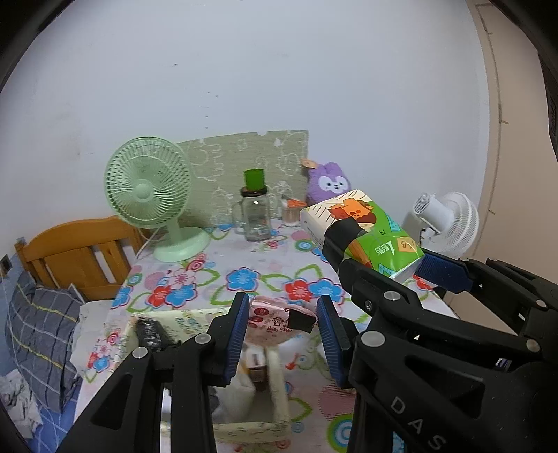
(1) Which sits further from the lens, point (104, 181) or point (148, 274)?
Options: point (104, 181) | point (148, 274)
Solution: point (148, 274)
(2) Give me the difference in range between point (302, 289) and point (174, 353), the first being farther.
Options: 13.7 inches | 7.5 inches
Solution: 13.7 inches
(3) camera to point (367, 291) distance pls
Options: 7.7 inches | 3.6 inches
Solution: 3.6 inches
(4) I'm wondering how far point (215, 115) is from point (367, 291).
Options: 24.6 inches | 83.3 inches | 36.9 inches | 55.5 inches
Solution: 24.6 inches
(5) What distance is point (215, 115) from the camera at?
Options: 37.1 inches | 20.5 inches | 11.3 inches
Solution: 20.5 inches
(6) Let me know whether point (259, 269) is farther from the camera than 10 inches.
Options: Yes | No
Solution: Yes
